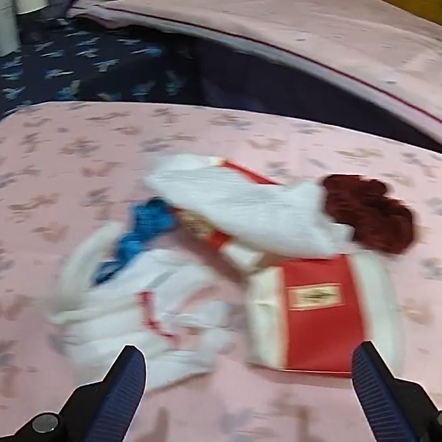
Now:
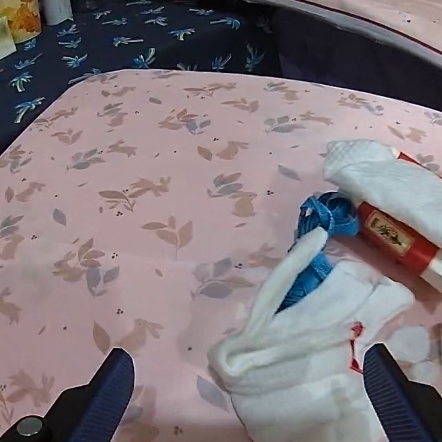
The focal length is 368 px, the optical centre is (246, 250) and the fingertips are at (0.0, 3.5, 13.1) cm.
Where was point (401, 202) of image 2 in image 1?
[191, 200]
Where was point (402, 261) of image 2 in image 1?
[209, 248]
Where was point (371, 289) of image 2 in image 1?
[174, 270]
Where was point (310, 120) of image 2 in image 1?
[178, 140]
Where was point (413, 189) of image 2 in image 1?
[207, 188]
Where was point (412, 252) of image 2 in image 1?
[210, 240]
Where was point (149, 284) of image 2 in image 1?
[31, 270]
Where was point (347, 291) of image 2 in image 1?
[147, 271]
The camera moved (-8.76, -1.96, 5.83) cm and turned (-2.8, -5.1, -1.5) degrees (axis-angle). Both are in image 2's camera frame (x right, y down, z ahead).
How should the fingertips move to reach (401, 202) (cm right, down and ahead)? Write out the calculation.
Match in image 1: (191, 200)
Lens distortion: large, but it has little effect on this depth
Without the rotation = (191, 200) rotated by (2.8, 5.1, 1.5) degrees = (225, 181)
Shift in x = 225 - 401 = -176 px
Pixels from centre = 225 - 246 = -21 px
Depth = (focal length * move right - pixels from centre * move ahead) / shift = (368 * (-8.76) - (-21) * 5.83) / (-176) = (-3223.68 - (-122.43)) / (-176) = -3101.25 / (-176) = 17.6 cm
Right of the camera ≈ 8.0 cm
Down from the camera ≈ -2.4 cm
From the fingertips = (right, down, depth) - fingertips = (8.0, -2.4, 17.6) - (0.0, 3.5, 13.1) = (8.0, -5.9, 4.5) cm
Would the fingertips close on that exact spot? no
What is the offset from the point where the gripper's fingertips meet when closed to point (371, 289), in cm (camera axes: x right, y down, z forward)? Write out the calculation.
Match in image 1: (174, 270)
Lens distortion: small
Without the rotation = (174, 270) rotated by (2.8, 5.1, 1.5) degrees = (207, 250)
Shift in x = 207 - 371 = -164 px
Pixels from centre = 207 - 246 = -39 px
Depth = (focal length * move right - pixels from centre * move ahead) / shift = (368 * (-8.76) - (-39) * 5.83) / (-164) = (-3223.68 - (-227.37)) / (-164) = -2996.31 / (-164) = 18.3 cm
Right of the camera ≈ 6.5 cm
Down from the camera ≈ 2.1 cm
From the fingertips = (right, down, depth) - fingertips = (6.5, 2.1, 18.3) - (0.0, 3.5, 13.1) = (6.5, -1.4, 5.2) cm
Would the fingertips close on that exact spot? no
